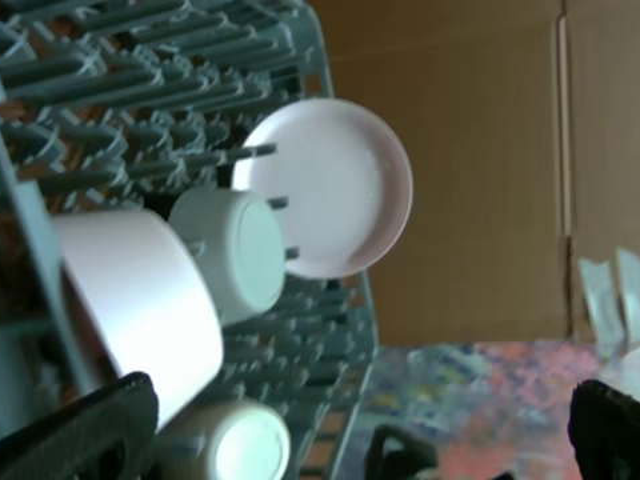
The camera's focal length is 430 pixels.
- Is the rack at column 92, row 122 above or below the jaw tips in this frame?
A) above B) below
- A
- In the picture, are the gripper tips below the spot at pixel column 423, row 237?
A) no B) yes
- B
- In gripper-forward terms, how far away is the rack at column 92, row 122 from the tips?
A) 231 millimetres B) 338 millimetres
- A
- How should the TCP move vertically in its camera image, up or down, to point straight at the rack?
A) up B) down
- A
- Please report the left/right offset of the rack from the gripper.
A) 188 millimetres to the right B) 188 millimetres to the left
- B
